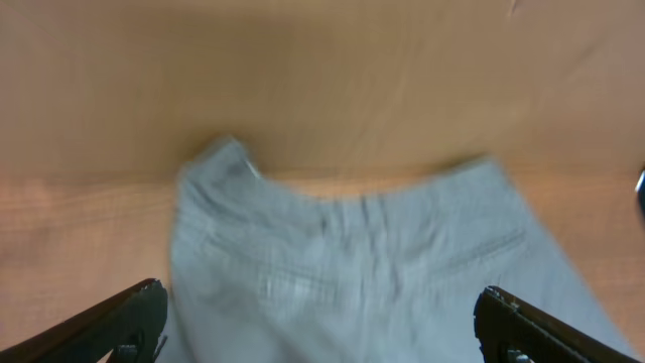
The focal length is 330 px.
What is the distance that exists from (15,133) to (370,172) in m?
0.332

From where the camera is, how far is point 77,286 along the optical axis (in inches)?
11.12

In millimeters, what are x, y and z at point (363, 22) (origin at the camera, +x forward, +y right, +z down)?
(209, 25, -102)

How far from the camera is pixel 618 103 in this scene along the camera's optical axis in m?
0.331

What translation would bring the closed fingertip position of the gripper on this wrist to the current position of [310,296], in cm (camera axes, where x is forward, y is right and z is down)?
(22.6, -1.2, 7.9)

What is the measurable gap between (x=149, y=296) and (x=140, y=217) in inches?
10.66

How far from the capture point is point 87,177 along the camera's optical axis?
0.322 meters

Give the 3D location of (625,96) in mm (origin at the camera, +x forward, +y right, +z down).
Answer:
(322, 299, -86)

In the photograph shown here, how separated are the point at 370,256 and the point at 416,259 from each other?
0.178 ft

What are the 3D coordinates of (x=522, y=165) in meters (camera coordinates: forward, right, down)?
(0.444, 0.270, -0.023)

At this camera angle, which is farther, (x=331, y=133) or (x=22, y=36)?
(x=331, y=133)

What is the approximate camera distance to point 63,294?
278 millimetres

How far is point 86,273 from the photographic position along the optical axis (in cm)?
28.9

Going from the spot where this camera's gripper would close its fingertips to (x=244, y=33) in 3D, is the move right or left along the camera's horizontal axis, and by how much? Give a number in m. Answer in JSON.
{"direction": "left", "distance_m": 0.049}

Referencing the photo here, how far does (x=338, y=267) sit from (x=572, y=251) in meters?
0.314

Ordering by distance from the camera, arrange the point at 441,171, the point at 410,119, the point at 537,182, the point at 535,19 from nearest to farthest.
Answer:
the point at 535,19, the point at 410,119, the point at 441,171, the point at 537,182

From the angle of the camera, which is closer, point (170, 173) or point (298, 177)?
point (170, 173)

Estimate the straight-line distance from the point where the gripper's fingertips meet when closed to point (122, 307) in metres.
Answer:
0.050

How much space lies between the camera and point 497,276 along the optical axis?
0.376 meters

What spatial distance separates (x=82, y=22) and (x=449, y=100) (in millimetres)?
272

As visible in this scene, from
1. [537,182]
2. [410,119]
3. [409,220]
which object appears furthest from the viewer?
[537,182]

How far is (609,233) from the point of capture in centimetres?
44.3

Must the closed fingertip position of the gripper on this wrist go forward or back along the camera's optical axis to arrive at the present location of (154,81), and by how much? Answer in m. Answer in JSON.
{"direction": "forward", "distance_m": 0.134}

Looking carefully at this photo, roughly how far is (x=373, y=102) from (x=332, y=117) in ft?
0.128

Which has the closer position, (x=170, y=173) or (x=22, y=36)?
(x=22, y=36)

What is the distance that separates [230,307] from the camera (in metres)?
0.302

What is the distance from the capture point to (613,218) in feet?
1.501
